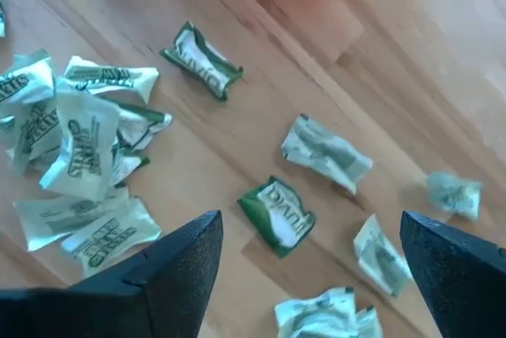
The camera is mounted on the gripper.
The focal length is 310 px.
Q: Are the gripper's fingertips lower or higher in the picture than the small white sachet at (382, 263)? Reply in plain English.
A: In the picture, the gripper's fingertips appear higher than the small white sachet at (382, 263).
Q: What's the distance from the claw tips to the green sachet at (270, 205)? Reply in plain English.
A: Distance from the claw tips to the green sachet at (270, 205) is estimated at 9.9 centimetres.
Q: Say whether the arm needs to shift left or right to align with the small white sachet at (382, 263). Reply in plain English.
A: Relative to my fingers, the small white sachet at (382, 263) is on my right.
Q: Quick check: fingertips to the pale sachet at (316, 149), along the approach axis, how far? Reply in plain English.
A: The approach depth from the fingertips to the pale sachet at (316, 149) is about 10.6 centimetres.
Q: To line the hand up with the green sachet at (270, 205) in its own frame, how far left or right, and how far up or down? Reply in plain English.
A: In the end effector's frame, pointing the fingers straight at the green sachet at (270, 205) calls for a shift of 2.2 centimetres to the left and 3.8 centimetres down.
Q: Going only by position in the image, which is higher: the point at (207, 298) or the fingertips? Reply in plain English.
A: In the image, the fingertips appear higher than the point at (207, 298).
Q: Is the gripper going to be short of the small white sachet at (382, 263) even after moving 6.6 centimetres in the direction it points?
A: Yes
